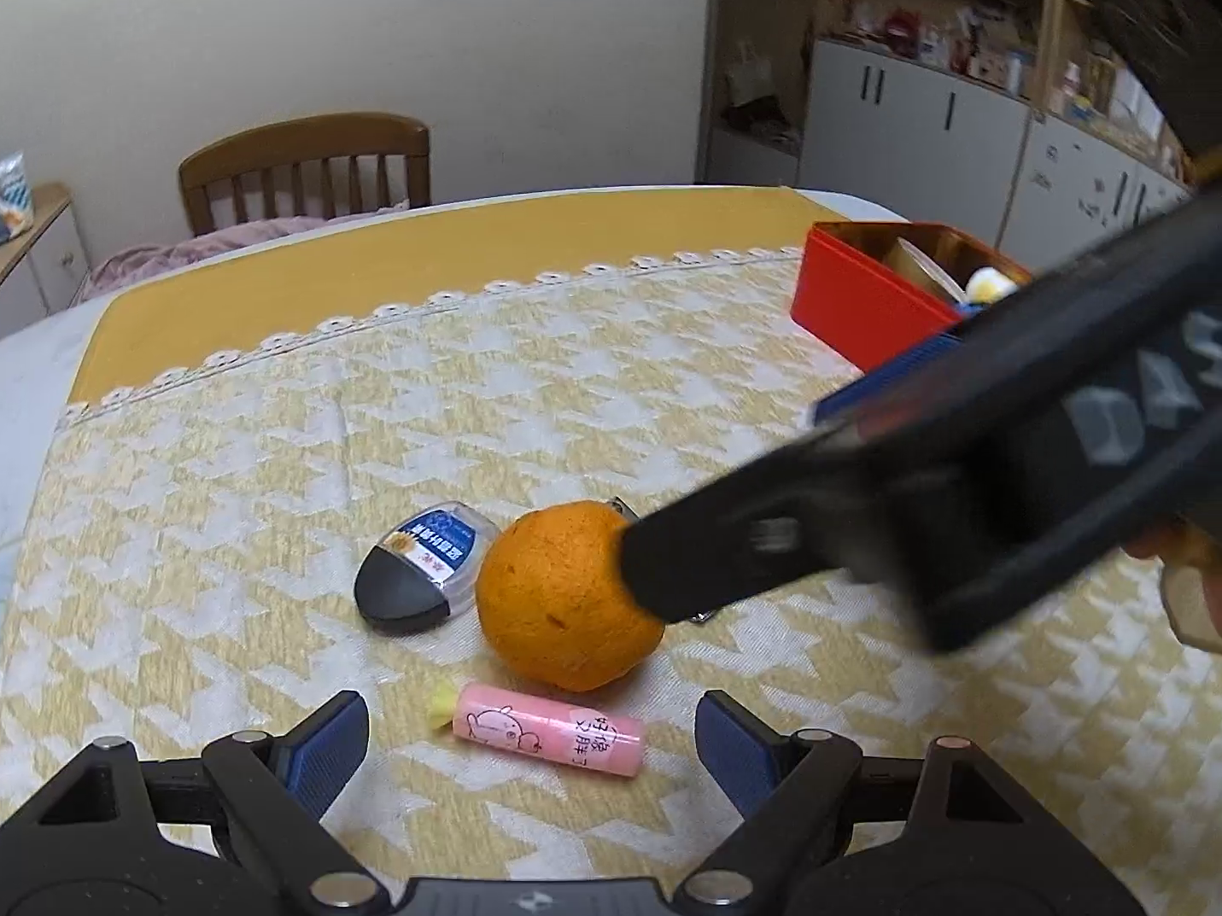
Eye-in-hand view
the orange located at (x=564, y=595) depth (from camera): 159 millimeters
the pink tube located at (x=547, y=729) major axis length: 54 millimeters
the black-and-blue floss case located at (x=423, y=564) compared to the wooden chair located at (x=301, y=154), nearer: the black-and-blue floss case
the red tin located at (x=862, y=300) distance from viewpoint: 301 millimeters
